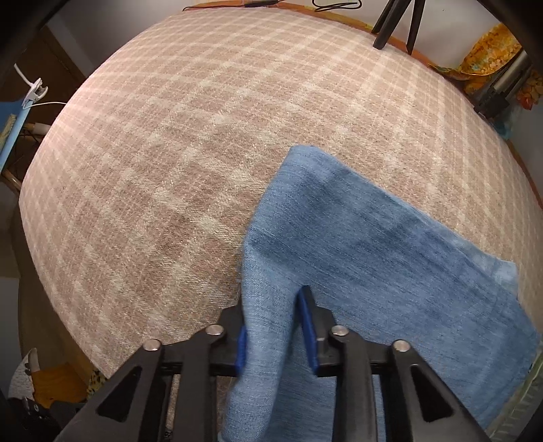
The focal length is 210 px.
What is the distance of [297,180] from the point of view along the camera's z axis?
0.123 metres

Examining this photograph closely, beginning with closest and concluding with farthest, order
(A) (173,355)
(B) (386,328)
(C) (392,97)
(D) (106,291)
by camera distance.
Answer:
(A) (173,355) < (B) (386,328) < (D) (106,291) < (C) (392,97)

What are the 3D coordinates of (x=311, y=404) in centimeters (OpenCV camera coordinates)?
(2.6, 11.5, 10.7)

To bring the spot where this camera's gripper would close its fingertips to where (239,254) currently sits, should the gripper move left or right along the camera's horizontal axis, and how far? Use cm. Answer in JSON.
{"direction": "left", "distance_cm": 2.4}

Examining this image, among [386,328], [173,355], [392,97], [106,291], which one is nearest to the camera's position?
[173,355]

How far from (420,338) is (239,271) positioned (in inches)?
5.64

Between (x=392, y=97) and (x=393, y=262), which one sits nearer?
(x=393, y=262)

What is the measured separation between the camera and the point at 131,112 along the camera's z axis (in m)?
0.166

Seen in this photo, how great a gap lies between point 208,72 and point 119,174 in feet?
0.475

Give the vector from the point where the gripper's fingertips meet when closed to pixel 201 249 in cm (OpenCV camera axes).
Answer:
(-5.2, -2.7, 1.2)

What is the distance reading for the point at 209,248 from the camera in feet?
0.464

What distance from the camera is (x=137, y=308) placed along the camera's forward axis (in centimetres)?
13.5

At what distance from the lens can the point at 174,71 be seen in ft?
0.585

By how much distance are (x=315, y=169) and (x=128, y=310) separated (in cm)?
17.8

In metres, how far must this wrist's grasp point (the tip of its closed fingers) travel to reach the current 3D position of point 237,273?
0.029

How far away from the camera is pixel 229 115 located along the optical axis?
0.524 feet

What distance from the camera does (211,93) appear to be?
0.166 metres

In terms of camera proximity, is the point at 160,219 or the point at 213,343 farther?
the point at 160,219

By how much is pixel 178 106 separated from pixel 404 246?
0.766 ft

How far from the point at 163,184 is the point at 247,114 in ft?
0.302

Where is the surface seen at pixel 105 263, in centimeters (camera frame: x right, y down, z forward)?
(-15.0, 2.5, 14.1)

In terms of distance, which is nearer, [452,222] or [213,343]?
[213,343]

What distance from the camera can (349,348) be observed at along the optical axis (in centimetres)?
6.6

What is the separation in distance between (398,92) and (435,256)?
183mm

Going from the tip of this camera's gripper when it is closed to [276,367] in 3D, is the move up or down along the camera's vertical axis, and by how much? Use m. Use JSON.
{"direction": "down", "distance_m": 0.028}

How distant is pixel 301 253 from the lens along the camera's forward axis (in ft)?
0.402

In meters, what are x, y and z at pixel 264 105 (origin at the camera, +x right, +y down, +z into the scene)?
(-0.008, -0.115, 0.161)
